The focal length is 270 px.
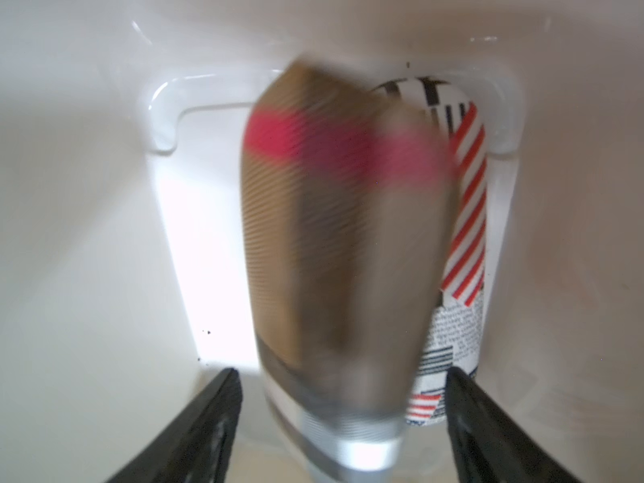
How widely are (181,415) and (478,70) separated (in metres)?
0.143

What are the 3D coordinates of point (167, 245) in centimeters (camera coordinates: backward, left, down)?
(-16.5, 9.1, 0.2)

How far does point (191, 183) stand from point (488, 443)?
0.155m

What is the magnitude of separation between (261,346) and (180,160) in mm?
97

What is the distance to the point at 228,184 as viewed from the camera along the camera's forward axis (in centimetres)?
14.1

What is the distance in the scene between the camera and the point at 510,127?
105 millimetres

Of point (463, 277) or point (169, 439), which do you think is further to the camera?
point (463, 277)

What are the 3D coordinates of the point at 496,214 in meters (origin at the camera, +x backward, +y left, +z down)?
(-0.121, -0.081, -0.012)

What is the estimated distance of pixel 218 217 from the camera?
0.150m

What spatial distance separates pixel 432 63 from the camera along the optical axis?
9.9cm

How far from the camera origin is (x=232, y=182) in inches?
5.52

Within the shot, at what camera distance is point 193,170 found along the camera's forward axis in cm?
14.1

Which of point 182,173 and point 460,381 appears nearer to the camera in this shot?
point 460,381

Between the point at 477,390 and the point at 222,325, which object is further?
the point at 222,325

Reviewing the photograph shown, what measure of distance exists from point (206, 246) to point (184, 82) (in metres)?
0.079

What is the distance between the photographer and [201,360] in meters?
0.209

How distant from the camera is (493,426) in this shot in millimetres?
67
